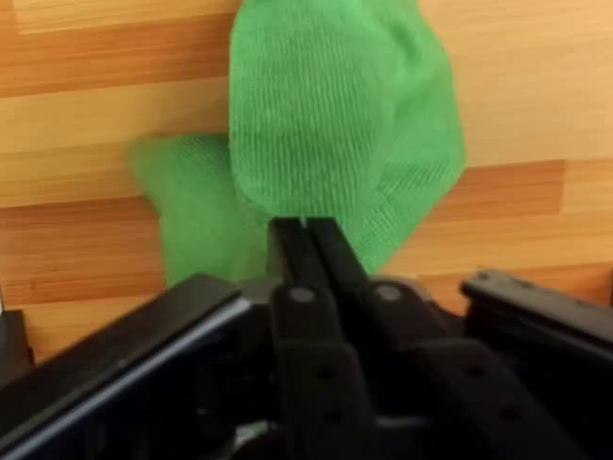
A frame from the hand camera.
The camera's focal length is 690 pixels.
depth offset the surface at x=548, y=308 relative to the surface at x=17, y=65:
-19 centimetres.
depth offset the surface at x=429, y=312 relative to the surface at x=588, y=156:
-23 centimetres.
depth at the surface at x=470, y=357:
11 centimetres.
